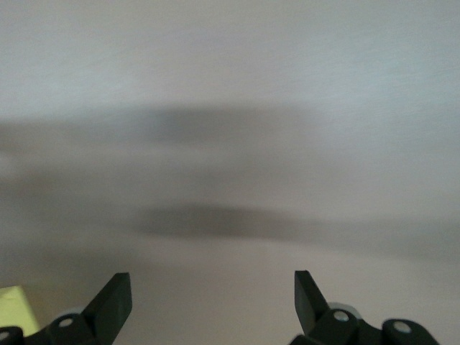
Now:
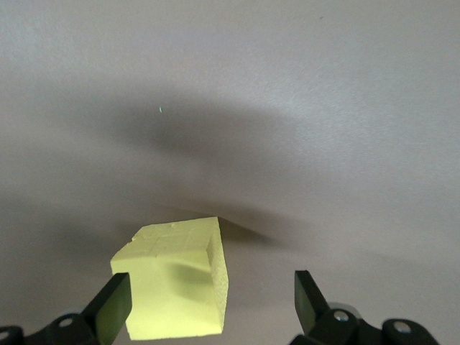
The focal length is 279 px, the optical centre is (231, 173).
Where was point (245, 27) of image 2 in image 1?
out of view
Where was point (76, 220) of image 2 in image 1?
[429, 248]
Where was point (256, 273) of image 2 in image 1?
out of view
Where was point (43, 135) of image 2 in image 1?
[392, 173]
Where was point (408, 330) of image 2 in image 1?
on the gripper
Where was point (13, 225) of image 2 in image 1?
[358, 265]
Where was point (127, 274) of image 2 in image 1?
on the gripper
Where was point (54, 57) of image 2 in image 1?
[405, 96]
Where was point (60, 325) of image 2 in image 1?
on the gripper
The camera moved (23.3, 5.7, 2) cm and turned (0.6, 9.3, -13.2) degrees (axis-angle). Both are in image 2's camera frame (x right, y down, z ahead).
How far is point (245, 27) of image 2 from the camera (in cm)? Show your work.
In image 1: out of view, so can't triangulate
Depth ≈ 18.8 cm
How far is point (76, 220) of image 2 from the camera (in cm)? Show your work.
In image 1: (429, 248)
Lens distortion: small
Corrected for the turn = (429, 248) rotated by (-0.6, -9.3, 13.2) degrees = (348, 279)
Shift in x = 348 − 76 = 272 px
Pixels from centre = 348 − 231 = 117 px
Depth = (focal length × move right − pixels from centre × move ahead) ÷ shift = (279 × 23.3 − 117 × 2) ÷ 272 = (6500.7 − 234) ÷ 272 = 6266.7 ÷ 272 = 23.0 cm
